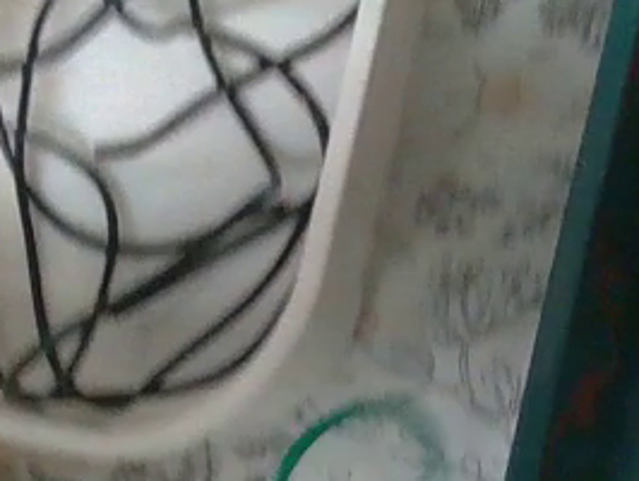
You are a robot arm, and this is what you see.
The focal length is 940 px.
The estimated depth of point 166,54 from the camera is 29.9 centimetres.
The depth of point 510,371 is 23.6 centimetres.
From where the picture was taken, point 267,434 is about 25.3 centimetres away.
distance from point 267,434 to point 210,85 is roughly 10.8 centimetres
Depth-wise, of point 210,85 and point 361,135, the nearer is point 361,135.
